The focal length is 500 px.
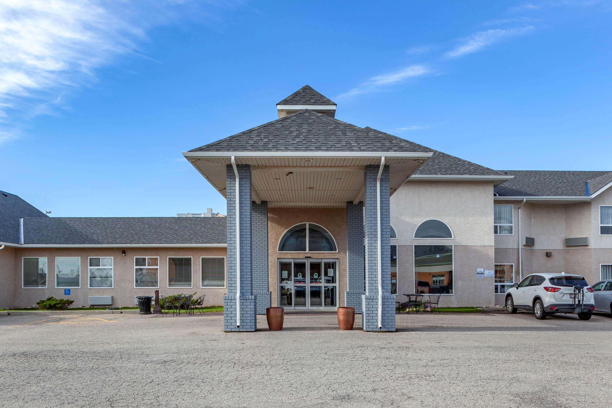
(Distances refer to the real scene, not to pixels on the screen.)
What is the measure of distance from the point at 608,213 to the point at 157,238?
21623 millimetres

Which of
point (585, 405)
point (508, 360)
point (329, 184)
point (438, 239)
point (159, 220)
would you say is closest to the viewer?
point (585, 405)

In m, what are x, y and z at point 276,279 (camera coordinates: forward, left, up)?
(21.42, 1.27, -3.26)

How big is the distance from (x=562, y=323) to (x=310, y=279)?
31.9 feet

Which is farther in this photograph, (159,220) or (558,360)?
(159,220)

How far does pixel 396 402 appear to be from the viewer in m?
6.40

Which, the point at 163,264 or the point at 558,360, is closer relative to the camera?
the point at 558,360

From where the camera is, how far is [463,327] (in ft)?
47.3

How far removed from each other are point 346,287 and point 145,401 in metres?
15.1

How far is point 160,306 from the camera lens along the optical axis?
21453 mm

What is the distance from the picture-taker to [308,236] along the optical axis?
70.7 feet

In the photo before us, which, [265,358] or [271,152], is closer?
[265,358]

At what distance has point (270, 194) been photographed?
18469 mm

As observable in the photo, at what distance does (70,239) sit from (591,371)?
75.1 feet

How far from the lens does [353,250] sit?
1936 cm

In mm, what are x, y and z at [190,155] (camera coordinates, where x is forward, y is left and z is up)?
(12438, 2891, 1220)

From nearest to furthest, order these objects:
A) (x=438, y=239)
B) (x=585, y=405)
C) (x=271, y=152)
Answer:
(x=585, y=405), (x=271, y=152), (x=438, y=239)

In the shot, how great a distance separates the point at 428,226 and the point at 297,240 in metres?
5.89

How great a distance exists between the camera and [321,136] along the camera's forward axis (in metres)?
13.4

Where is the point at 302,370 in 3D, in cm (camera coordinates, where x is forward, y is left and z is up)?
(818, 6, -274)

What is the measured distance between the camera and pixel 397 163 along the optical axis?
13.4 m

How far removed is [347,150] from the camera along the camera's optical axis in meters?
12.6

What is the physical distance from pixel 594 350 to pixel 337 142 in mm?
7518
